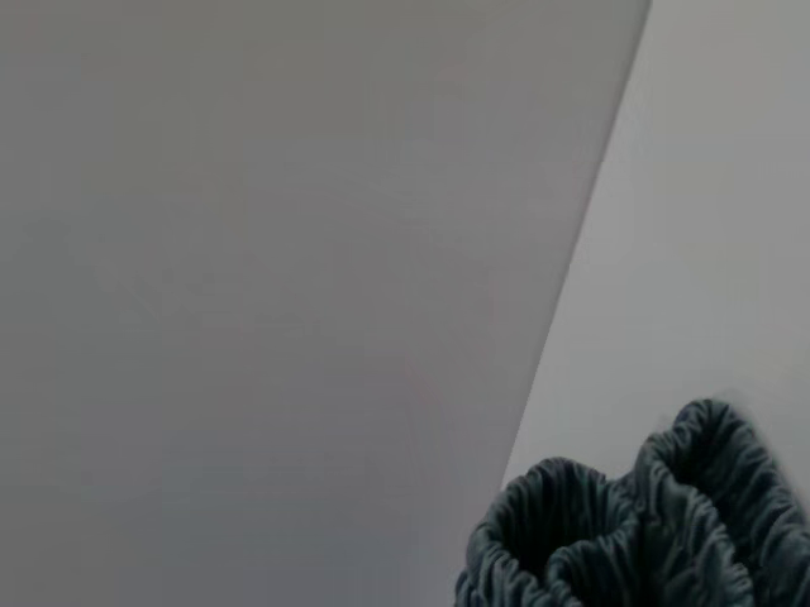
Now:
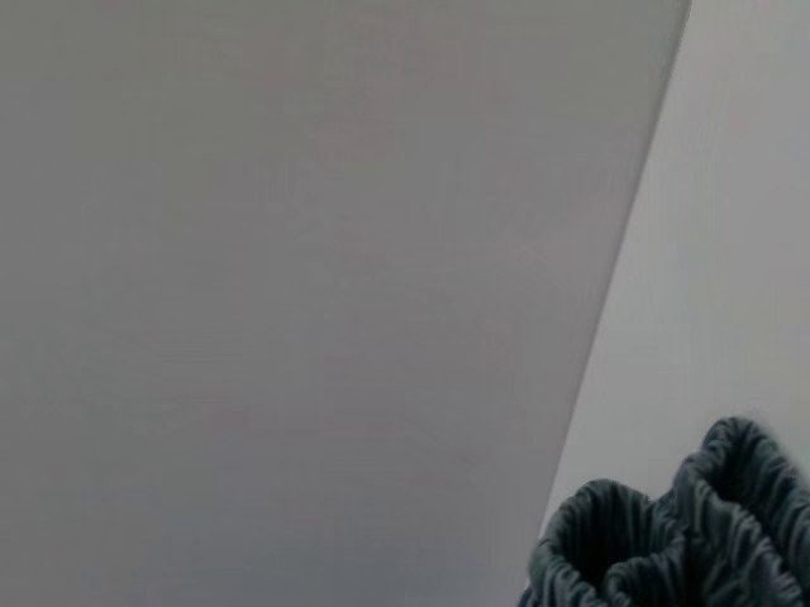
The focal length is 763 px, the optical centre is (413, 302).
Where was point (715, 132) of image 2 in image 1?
[705, 65]
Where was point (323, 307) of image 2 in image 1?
[273, 254]
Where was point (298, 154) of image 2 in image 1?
[244, 80]
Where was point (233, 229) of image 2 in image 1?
[171, 164]
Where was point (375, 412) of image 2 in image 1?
[330, 368]
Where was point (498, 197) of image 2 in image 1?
[466, 136]
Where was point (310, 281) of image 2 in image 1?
[259, 224]
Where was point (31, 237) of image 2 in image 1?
out of view
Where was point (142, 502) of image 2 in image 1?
[73, 465]
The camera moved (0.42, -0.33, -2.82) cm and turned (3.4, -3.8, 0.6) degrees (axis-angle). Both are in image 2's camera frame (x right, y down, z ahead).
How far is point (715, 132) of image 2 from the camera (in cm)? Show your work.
Same point in image 1: (705, 65)
Lens distortion: small
With the camera's turn undone = (705, 65) rotated by (-3.4, 3.8, -0.6) degrees = (757, 105)
Shift in x = 757 - 715 = 42 px
Pixels from centre = 757 - 413 = 344 px
Depth = (focal length * move right - pixels from centre * move ahead) / shift = (763 * 0.42 - 344 * (-2.82)) / 42 = (320.46 - (-970.08)) / 42 = 1290.54 / 42 = 30.7 cm
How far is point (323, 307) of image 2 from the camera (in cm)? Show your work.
Same point in image 1: (273, 254)
Lens distortion: small
With the camera's turn undone = (273, 254) rotated by (-3.4, 3.8, -0.6) degrees = (325, 301)
Shift in y = 301 - 307 = -6 px, too small to triangulate
Estimated depth: about 36.1 cm
